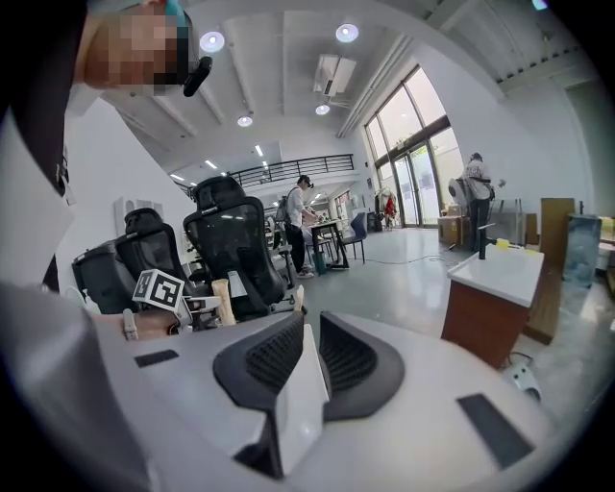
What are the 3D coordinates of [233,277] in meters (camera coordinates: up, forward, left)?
(-0.206, 0.761, 0.447)

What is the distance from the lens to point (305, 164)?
558.8 cm

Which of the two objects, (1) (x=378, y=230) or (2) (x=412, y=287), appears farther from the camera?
(1) (x=378, y=230)

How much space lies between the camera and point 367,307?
121.3 centimetres

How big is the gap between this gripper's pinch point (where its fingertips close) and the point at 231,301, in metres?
0.864

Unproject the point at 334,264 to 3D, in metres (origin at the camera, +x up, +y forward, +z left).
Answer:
(-0.387, 2.357, -0.384)

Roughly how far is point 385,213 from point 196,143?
25.545 feet

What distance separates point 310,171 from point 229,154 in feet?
11.264

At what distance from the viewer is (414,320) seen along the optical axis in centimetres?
88.0

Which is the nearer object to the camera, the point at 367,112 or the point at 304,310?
the point at 304,310

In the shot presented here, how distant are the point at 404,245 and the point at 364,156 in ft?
13.386

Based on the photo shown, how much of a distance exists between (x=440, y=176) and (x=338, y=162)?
4.117m

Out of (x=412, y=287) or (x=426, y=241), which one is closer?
(x=412, y=287)

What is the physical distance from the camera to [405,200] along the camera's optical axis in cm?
405.5

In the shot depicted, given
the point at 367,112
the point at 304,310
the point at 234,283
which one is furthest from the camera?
the point at 367,112

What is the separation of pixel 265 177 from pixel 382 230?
494.2 centimetres

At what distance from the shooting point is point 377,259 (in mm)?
2337

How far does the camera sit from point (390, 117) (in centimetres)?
340.3

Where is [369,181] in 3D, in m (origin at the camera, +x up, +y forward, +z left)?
(2.349, 5.180, -2.246)

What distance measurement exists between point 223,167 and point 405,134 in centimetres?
661.9

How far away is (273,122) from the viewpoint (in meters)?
4.747

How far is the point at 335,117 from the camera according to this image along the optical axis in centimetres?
509.2

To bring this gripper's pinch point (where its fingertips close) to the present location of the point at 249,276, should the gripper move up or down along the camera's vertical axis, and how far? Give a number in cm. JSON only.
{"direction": "down", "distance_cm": 15.8}

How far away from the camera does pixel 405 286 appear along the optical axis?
1.363m

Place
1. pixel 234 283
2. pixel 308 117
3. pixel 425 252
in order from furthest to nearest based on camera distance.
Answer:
1. pixel 308 117
2. pixel 425 252
3. pixel 234 283

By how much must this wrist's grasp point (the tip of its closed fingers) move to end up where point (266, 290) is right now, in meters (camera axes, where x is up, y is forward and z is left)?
(-0.247, 0.725, 0.267)

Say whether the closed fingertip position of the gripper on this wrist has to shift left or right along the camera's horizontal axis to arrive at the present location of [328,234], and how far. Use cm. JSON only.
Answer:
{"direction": "right", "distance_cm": 32.2}
